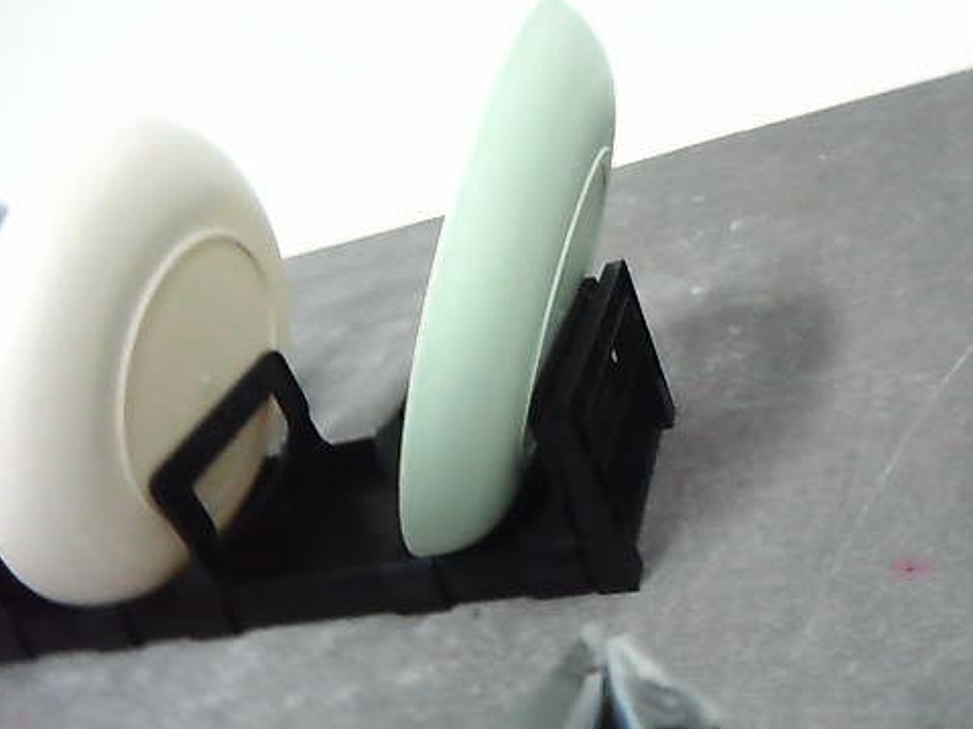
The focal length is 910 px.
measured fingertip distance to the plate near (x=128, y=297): 262 mm
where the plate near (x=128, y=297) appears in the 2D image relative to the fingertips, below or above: above
